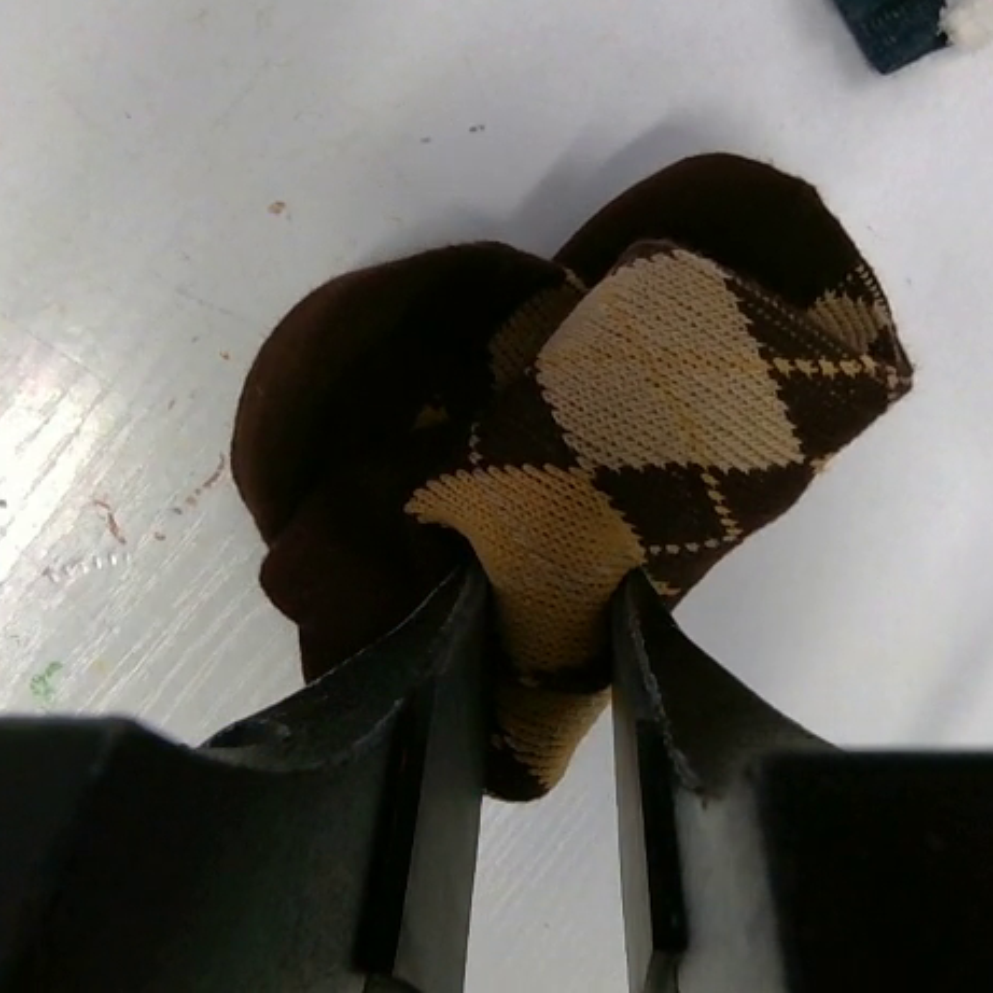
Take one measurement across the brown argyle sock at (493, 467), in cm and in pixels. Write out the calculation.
True size ≈ 11.9 cm
Opposite edges: (308, 676), (762, 166)
Size in pixels = √((762 - 308)² + (676 - 166)²) = 683 px
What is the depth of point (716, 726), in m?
0.078
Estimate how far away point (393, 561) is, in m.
0.140
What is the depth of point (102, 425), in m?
0.144
